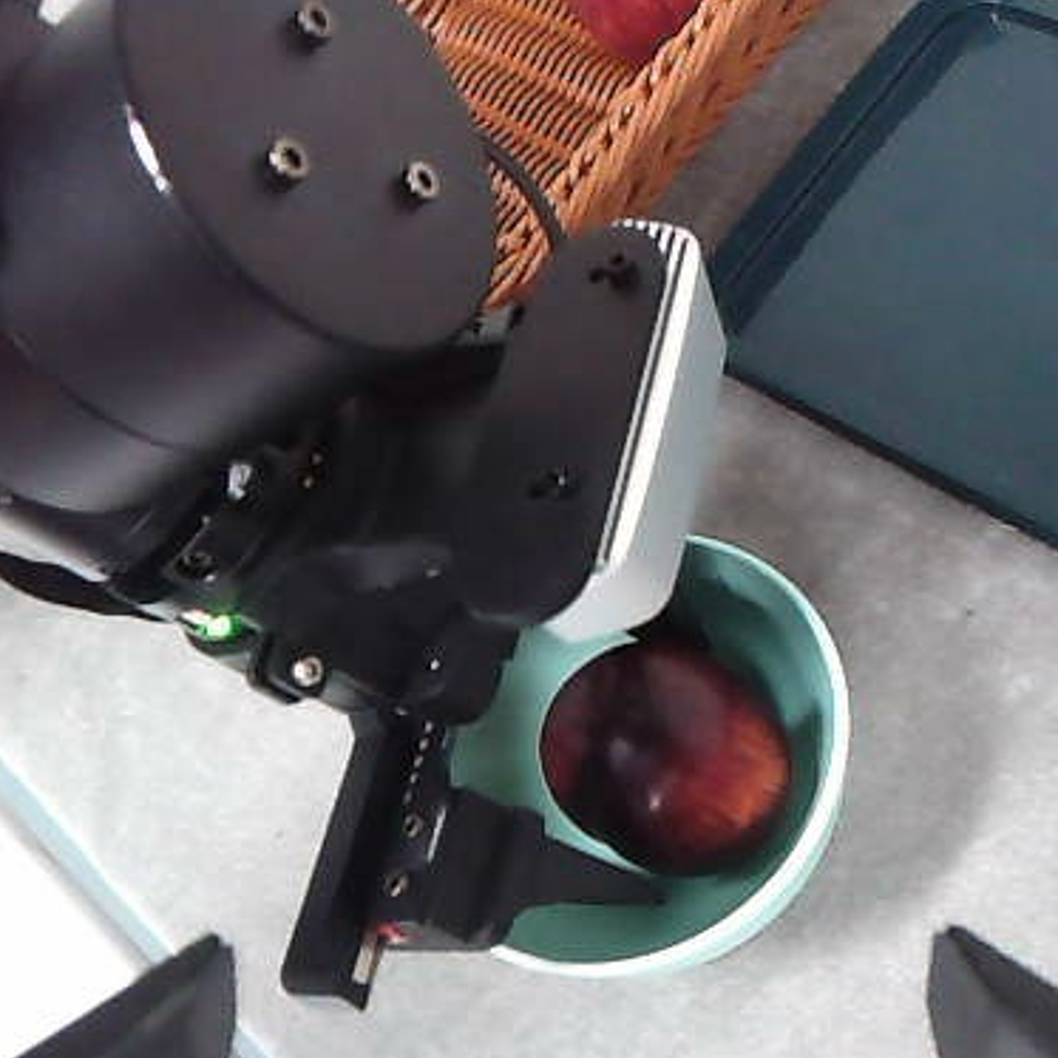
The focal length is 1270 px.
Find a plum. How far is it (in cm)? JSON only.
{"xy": [667, 755], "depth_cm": 30.6}
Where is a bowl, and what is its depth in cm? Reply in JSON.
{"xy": [812, 755], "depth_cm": 31.8}
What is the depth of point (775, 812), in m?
0.32
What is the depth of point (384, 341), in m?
0.17
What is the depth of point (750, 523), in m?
0.39
